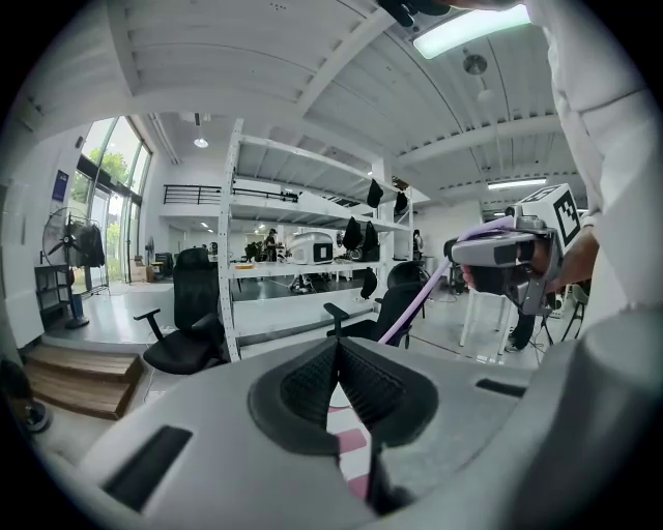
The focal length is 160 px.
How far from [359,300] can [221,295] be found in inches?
44.59

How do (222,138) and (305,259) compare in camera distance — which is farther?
(222,138)

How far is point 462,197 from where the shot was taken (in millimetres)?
3709

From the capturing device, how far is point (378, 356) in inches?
2.96

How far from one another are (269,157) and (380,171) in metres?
1.826

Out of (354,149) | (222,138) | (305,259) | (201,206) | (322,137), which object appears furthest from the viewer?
(201,206)

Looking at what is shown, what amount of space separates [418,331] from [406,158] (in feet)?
9.374

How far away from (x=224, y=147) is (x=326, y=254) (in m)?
6.343

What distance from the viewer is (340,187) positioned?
1.635 meters

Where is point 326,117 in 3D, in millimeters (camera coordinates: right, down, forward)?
(-80, -1795, 1517)

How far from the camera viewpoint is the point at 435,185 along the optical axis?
3.451 meters

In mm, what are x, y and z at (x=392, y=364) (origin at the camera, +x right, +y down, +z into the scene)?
(29, 50, 66)

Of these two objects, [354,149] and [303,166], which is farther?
[354,149]

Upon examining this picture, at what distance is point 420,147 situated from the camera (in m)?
2.054

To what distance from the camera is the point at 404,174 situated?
2.759 metres

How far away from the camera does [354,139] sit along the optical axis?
179.8 centimetres

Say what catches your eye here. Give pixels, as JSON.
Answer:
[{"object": "metal shelf rack", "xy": [300, 264]}, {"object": "straw", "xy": [414, 305]}]

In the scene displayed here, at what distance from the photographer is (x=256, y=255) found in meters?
4.560
